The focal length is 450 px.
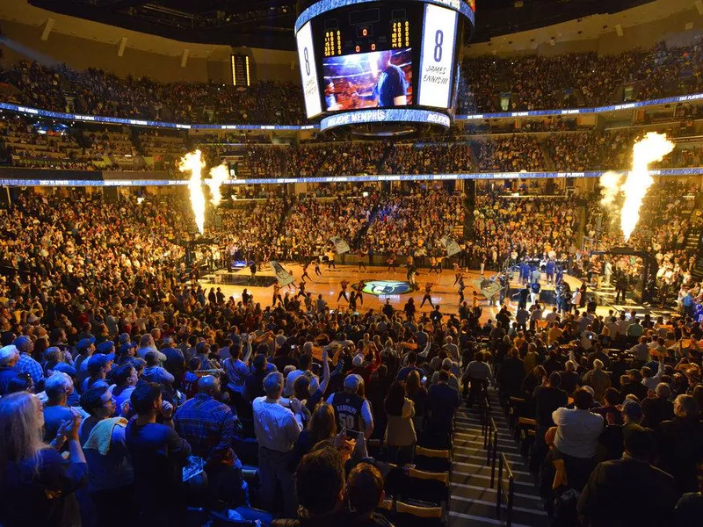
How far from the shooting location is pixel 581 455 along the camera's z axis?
14.1ft

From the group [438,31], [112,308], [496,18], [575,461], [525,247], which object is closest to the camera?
[575,461]

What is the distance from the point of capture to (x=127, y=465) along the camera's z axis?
3.28 meters

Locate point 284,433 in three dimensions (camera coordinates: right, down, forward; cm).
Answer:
(-58, 147, 392)

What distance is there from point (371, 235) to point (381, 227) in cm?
109

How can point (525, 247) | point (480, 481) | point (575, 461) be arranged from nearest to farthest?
point (575, 461)
point (480, 481)
point (525, 247)

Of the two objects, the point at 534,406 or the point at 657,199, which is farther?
the point at 657,199

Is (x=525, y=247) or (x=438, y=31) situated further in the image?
(x=525, y=247)

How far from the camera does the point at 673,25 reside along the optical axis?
92.9 feet

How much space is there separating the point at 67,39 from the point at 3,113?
8.25 meters

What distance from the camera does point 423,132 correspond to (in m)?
20.3

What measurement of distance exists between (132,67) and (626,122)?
36033 millimetres

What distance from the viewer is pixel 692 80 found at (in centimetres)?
2527

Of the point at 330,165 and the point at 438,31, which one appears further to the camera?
the point at 330,165

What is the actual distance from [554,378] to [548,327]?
6.92 metres

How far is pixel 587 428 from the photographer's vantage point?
423 centimetres

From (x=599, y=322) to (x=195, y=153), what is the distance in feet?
94.5

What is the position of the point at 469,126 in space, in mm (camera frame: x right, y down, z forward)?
(9314, -10838, 35750)

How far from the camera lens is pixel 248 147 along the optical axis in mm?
37375

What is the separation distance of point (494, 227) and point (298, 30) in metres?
17.5

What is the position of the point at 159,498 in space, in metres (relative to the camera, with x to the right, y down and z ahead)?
(-1.32, 1.61, 3.11)

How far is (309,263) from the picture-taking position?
2873 cm

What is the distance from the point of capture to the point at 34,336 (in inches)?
326
